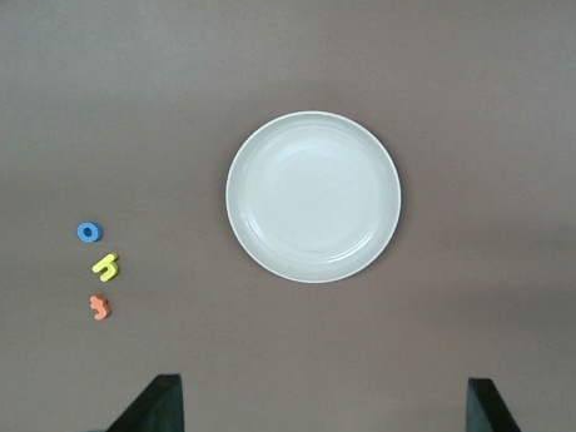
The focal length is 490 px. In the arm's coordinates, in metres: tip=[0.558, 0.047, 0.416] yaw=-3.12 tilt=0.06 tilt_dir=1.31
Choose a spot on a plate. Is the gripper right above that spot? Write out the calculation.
Plate: at (312, 192)
Where the gripper would land: (354, 202)
Offset right in the picture ≈ -0.049 m
Offset up in the picture ≈ 0.012 m
Picture right, in the arm's axes = (cos(yaw), sin(yaw)) = (cos(-3.12), sin(-3.12)) = (-1.000, -0.022)
Picture up, in the arm's axes = (-sin(yaw), cos(yaw)) = (0.022, -1.000)
Move = offset right * picture right + offset up * picture up = -0.049 * (-1.000, -0.022) + 0.012 * (0.022, -1.000) = (0.049, -0.011) m
New position = tip + move = (0.558, 0.047) + (0.049, -0.011) = (0.607, 0.036) m
Length of the move = sqrt(0.049^2 + (-0.011)^2) = 0.050 m
Lined up (within 0.02 m)? 0.050 >= 0.02, so no
